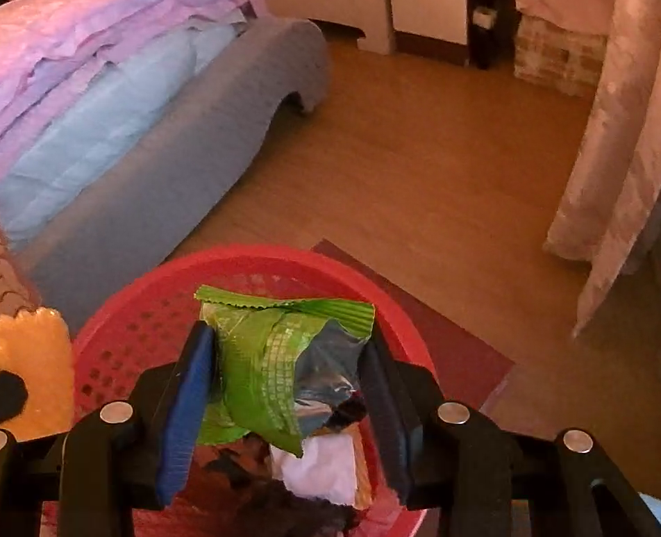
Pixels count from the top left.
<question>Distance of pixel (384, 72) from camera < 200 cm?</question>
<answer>yes</answer>
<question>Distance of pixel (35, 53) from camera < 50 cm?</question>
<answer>no</answer>
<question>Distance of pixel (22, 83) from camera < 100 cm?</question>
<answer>yes</answer>
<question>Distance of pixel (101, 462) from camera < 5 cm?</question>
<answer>no</answer>
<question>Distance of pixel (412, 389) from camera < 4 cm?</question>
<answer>no</answer>
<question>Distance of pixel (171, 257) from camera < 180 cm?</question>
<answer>yes</answer>
